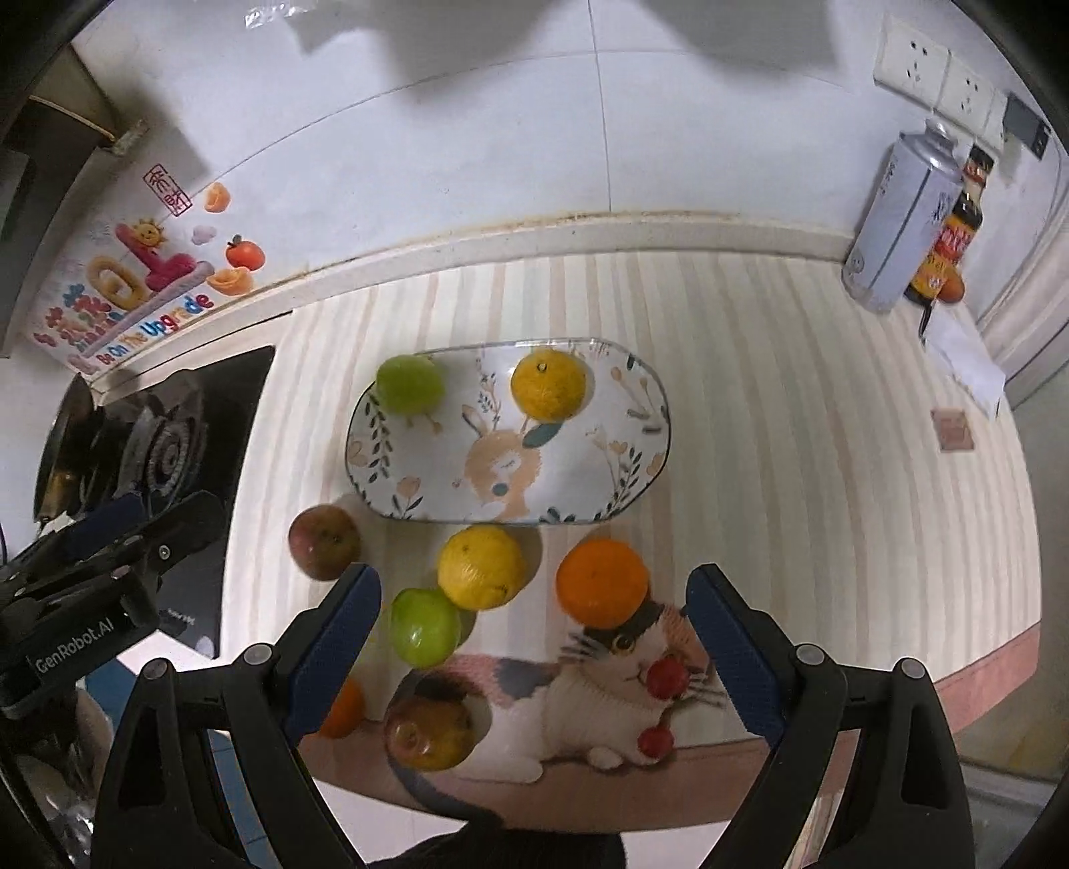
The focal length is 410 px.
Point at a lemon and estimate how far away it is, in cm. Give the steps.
Position in the image: (480, 562)
Opposite edges: (438, 582), (522, 554)
Span in pixels = √((522 - 438)² + (582 - 554)²) = 89 px
Physical span ≈ 6.0 cm
Depth = focal length · physical span / span in pixels = 410 · 6.0 / 89 = 27.6 cm
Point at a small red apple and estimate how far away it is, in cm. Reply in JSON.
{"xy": [655, 740], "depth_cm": 23.4}
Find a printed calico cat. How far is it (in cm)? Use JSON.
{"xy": [592, 704], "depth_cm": 26.6}
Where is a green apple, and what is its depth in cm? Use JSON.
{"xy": [425, 619], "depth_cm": 26.4}
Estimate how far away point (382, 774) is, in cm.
26.3
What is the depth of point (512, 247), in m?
0.415
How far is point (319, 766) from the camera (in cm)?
27.0
